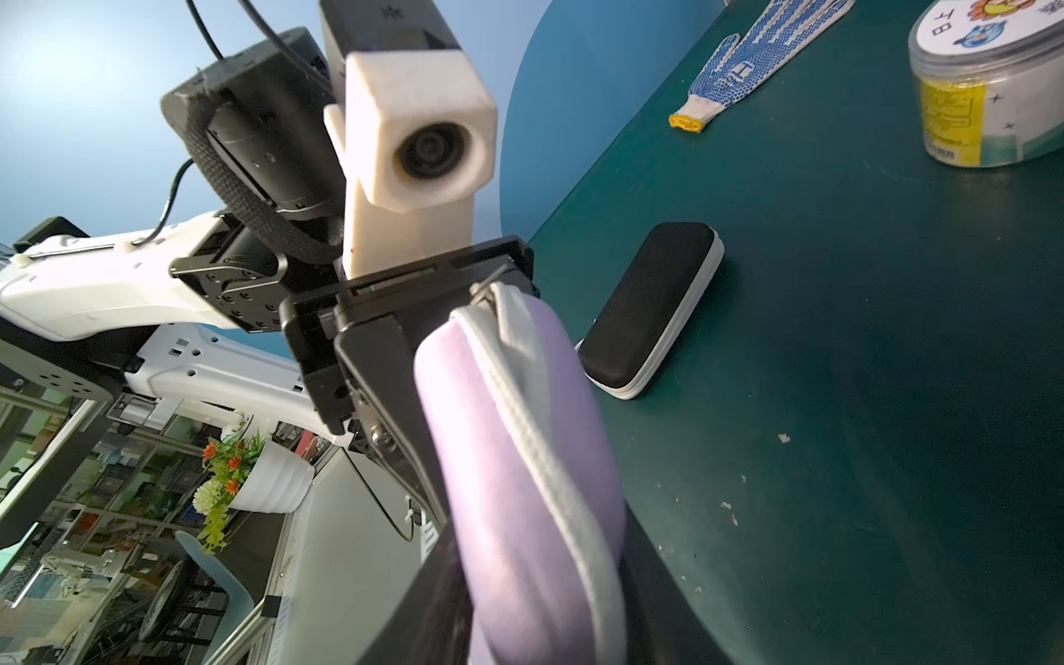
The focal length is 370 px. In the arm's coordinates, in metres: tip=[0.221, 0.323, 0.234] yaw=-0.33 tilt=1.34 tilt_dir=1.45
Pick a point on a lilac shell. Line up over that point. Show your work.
Lilac shell: at (507, 460)
Where the gripper would land: (790, 638)
Gap right in the image ≈ 0.023 m (measured parallel to the ground, though from here the point appears left of the landing spot)
Gap up in the image ≈ -0.003 m
Image right, in the arm's axes = (cos(yaw), sin(yaw)) = (cos(-0.33), sin(-0.33)) = (0.946, -0.324)
Image up, in the arm's axes = (-sin(yaw), cos(yaw)) = (0.324, 0.946)
Move = gap right × image right + gap up × image up = 0.023 × (0.946, -0.324) + (-0.003) × (0.324, 0.946) = (0.021, -0.010) m
Goal = tip + move = (0.221, 0.323) + (0.021, -0.010) = (0.242, 0.313) m
Length of the move = √(0.021² + (-0.010)²) = 0.023 m
Lined up before the move (within 0.02 m)? 0.023 ≥ 0.02, so no
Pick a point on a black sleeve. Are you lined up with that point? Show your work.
Black sleeve: at (645, 311)
Where the gripper would land: (790, 638)
Gap right in the image ≈ -0.014 m
Gap up in the image ≈ 0.221 m
Image right, in the arm's axes = (cos(yaw), sin(yaw)) = (cos(-0.33), sin(-0.33)) = (0.946, -0.324)
Image up, in the arm's axes = (-sin(yaw), cos(yaw)) = (0.324, 0.946)
Move = gap right × image right + gap up × image up = -0.014 × (0.946, -0.324) + 0.221 × (0.324, 0.946) = (0.058, 0.214) m
Goal = tip + move = (0.221, 0.323) + (0.058, 0.214) = (0.279, 0.537) m
Length of the move = √(0.058² + 0.214²) = 0.222 m
Lined up (within 0.02 m)? 0.222 ≥ 0.02, so no
